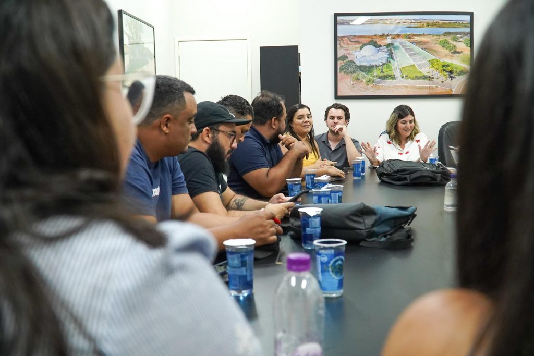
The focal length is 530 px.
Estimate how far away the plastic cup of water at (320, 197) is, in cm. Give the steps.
Endpoints: (312, 195), (330, 195)
Physical span ≈ 8.8 cm
Apparent span = 330 - 312 = 18 px
Depth = focal length · physical span / apparent span = 530 · 8.8 / 18 = 259.1 cm
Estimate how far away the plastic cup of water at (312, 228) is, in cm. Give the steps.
Endpoints: (309, 206), (309, 249)
Physical span ≈ 15.3 cm
Apparent span = 249 - 206 = 43 px
Depth = focal length · physical span / apparent span = 530 · 15.3 / 43 = 188.6 cm
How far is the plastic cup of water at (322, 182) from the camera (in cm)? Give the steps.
Endpoints: (314, 180), (329, 180)
Physical span ≈ 9.2 cm
Apparent span = 329 - 314 = 15 px
Depth = focal length · physical span / apparent span = 530 · 9.2 / 15 = 325.1 cm
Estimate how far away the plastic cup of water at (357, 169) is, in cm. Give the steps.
Endpoints: (356, 158), (356, 179)
Physical span ≈ 15.6 cm
Apparent span = 179 - 158 = 21 px
Depth = focal length · physical span / apparent span = 530 · 15.6 / 21 = 393.7 cm
